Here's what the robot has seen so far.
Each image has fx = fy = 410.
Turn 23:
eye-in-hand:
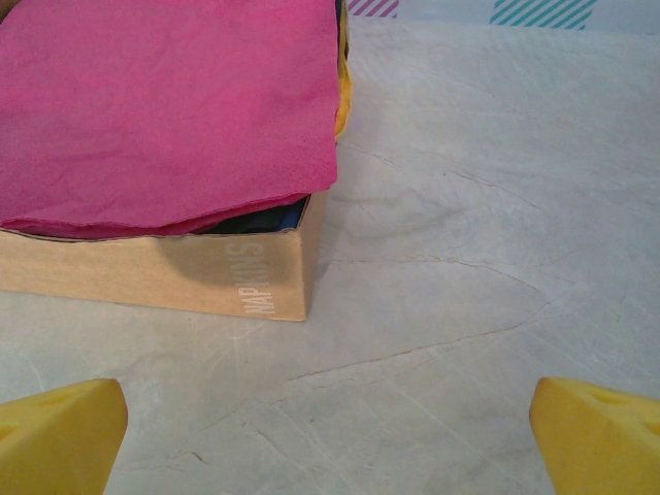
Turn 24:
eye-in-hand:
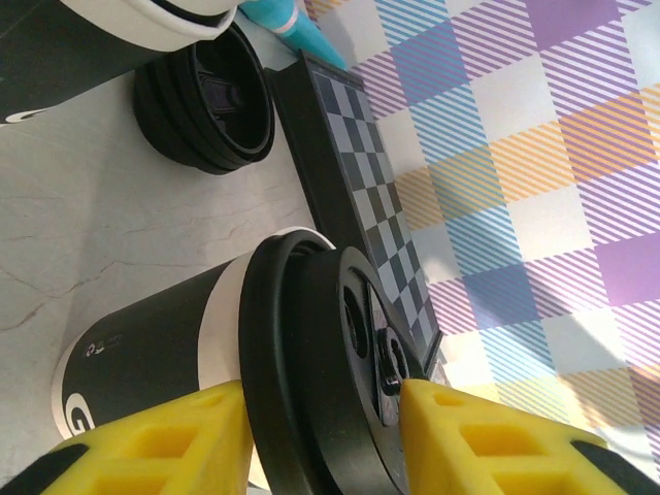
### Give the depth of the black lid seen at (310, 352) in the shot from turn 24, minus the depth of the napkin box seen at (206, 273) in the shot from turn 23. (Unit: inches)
-2.1 in

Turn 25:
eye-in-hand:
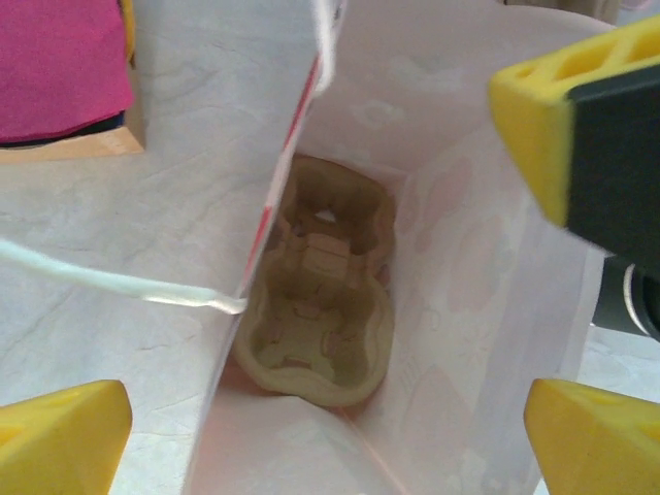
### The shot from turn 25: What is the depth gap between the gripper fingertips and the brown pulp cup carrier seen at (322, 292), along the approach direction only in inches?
7.9 in

